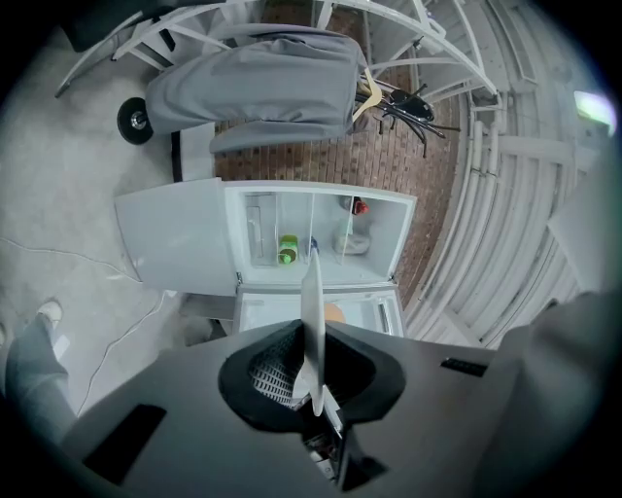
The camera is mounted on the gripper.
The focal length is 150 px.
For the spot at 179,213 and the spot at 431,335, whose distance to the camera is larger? The spot at 431,335
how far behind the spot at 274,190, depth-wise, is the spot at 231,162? Approximately 14.3 inches
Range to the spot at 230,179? Approximately 36.3 inches
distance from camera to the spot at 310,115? Approximately 18.2 inches
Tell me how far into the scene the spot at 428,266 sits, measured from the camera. Approximately 59.1 inches
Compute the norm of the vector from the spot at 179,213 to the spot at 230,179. Approximately 24.6 inches
